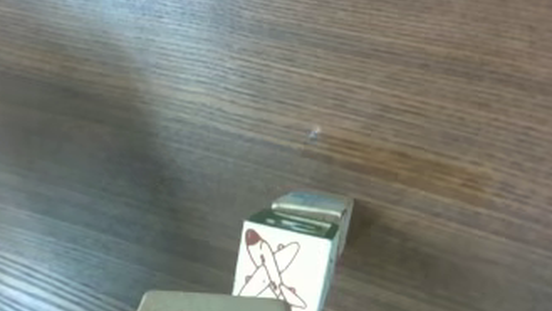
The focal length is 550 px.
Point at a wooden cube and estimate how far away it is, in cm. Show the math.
Location: (286, 261)
Opposite edges: (238, 257), (330, 276)
Size in pixels = √((330 - 238)² + (276 - 257)²) = 94 px
True size ≈ 3.1 cm
Distance = focal length · true size / size in pixels = 550 · 3.1 / 94 = 18.1 cm
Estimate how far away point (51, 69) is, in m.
0.334
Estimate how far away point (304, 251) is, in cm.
17.6
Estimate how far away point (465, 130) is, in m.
0.263
